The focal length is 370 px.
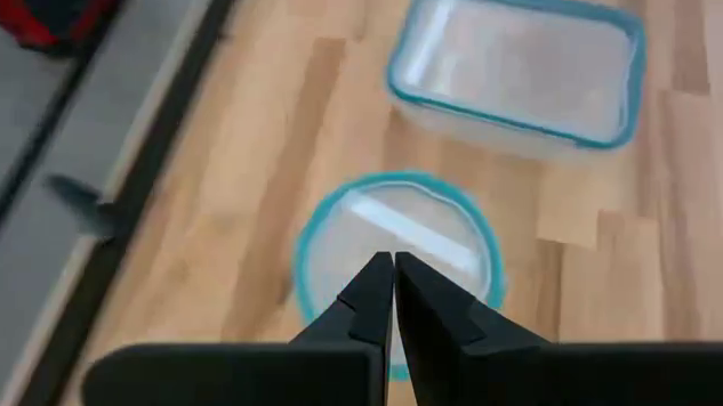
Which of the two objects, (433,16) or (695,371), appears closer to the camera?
(695,371)

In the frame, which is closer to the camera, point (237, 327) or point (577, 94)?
point (237, 327)

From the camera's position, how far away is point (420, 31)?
37.4 centimetres

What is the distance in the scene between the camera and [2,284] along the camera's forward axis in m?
0.272

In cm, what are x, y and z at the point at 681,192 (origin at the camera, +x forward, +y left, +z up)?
(30.3, -26.6, 0.9)

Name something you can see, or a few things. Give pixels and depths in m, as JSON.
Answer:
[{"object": "pale stick", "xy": [396, 227], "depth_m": 0.206}]

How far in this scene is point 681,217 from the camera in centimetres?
29.5

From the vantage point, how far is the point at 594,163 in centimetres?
31.4

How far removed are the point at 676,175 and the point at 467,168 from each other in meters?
0.176

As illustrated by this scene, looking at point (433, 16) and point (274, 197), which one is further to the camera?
point (433, 16)

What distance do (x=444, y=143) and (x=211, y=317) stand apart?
238 millimetres

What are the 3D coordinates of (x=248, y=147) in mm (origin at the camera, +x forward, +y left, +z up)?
(331, 101, 49)

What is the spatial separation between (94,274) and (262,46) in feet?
0.840

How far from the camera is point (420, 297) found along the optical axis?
0.252 ft

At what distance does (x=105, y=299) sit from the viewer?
28.5 centimetres

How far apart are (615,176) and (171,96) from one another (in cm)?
40.2

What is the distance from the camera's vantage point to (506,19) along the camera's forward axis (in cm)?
37.7

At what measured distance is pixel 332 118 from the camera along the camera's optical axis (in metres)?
0.340
